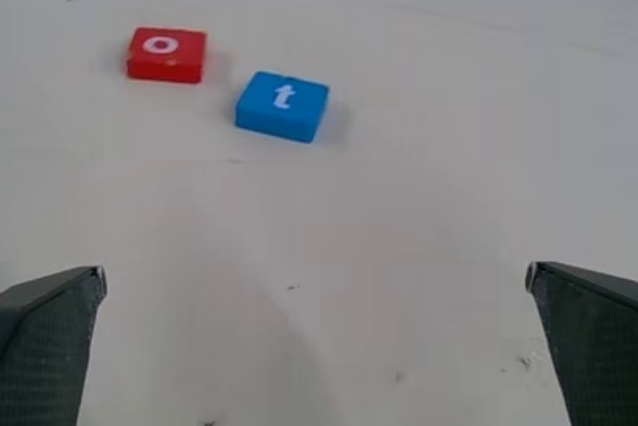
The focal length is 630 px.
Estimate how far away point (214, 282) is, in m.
0.187
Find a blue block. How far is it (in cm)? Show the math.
Location: (277, 105)
Edge pixels: (241, 97), (322, 115)
Size in the image = sqrt((322 - 241)^2 + (115 - 97)^2) = 83 px
True size: about 3.2 cm
Depth = focal length * true size / size in the image = 630 * 3.2 / 83 = 24.3 cm
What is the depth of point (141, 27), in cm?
27.4
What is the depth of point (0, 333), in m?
0.070
